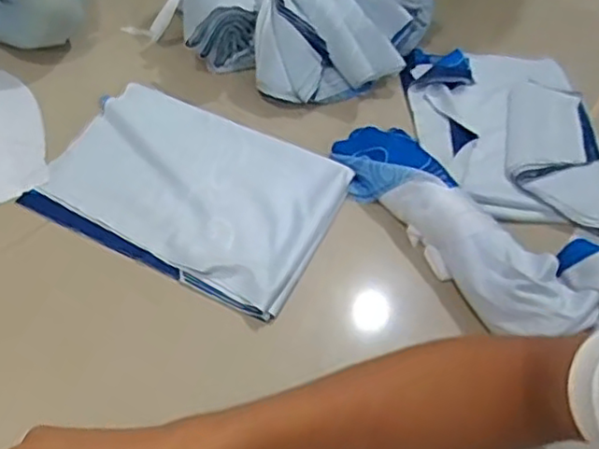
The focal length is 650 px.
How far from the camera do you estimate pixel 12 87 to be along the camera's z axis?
3.348 ft

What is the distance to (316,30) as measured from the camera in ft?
3.53

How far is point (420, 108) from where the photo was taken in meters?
1.12

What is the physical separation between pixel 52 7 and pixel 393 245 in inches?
28.24

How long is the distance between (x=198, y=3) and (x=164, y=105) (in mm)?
199

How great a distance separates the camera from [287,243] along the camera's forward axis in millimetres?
864

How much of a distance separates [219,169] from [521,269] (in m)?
0.42

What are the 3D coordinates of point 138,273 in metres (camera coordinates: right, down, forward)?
(-0.208, 0.064, 0.825)

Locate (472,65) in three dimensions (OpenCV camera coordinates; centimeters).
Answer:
(31.0, -28.9, 119.3)

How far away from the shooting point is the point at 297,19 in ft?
3.37

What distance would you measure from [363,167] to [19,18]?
2.088 feet

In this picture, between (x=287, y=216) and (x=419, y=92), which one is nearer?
(x=287, y=216)

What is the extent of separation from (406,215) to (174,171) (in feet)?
1.09

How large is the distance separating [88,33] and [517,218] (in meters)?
0.79

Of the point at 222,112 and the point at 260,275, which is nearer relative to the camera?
the point at 260,275

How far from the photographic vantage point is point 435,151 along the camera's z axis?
3.541 feet

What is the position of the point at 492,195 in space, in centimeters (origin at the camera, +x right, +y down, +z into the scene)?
(27.6, -4.4, 97.4)

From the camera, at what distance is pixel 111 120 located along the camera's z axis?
98.5cm

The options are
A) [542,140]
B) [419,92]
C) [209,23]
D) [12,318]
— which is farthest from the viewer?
[542,140]

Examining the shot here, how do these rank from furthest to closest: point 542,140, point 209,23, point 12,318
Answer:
1. point 542,140
2. point 209,23
3. point 12,318

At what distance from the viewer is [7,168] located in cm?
90.8

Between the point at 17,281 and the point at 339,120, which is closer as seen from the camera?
the point at 17,281

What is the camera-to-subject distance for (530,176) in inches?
39.48
